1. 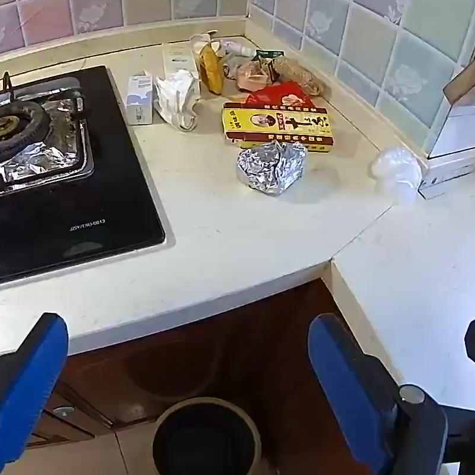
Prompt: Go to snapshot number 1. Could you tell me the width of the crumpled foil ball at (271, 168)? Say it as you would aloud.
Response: Seventy-seven millimetres.

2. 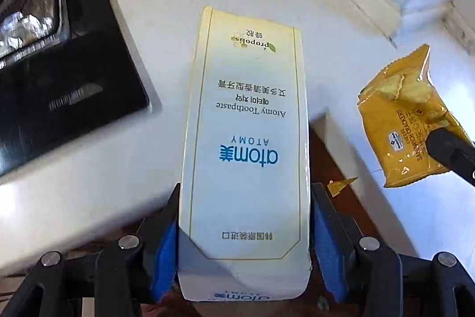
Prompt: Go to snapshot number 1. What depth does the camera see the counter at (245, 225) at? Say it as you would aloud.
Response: Three hundred seventy-seven millimetres.

